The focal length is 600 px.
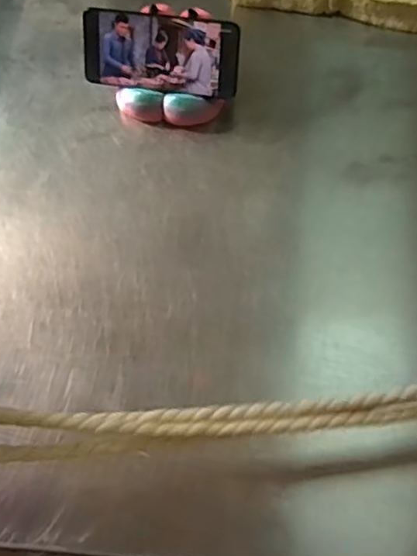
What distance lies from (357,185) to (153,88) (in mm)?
232

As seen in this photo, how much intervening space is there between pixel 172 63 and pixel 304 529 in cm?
43.5

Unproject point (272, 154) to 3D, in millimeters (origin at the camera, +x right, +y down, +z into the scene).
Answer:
(64, -124, 591)

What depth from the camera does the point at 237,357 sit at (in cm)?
49.9

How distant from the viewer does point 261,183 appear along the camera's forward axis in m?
0.575

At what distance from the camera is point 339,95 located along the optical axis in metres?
0.611

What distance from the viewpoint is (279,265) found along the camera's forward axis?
0.537 metres

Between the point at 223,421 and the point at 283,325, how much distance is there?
0.132 metres

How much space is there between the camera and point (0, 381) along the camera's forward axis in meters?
0.507

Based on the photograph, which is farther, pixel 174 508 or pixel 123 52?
pixel 123 52

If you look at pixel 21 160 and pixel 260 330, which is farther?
pixel 21 160

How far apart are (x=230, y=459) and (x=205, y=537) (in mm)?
55

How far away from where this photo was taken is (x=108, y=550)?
450 mm

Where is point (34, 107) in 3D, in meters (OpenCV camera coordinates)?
(-0.187, -0.184, 0.643)

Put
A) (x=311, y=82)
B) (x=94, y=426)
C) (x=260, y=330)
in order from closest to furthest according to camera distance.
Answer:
(x=94, y=426) < (x=260, y=330) < (x=311, y=82)

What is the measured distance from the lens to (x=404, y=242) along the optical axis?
0.548 metres

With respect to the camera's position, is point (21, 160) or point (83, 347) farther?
point (21, 160)

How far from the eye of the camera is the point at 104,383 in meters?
0.499

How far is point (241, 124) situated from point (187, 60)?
8.7cm

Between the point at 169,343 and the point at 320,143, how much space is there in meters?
0.250

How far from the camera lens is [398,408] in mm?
396

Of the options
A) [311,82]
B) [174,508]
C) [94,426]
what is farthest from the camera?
[311,82]

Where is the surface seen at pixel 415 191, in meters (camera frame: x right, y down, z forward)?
(0.202, -0.084, 0.566)
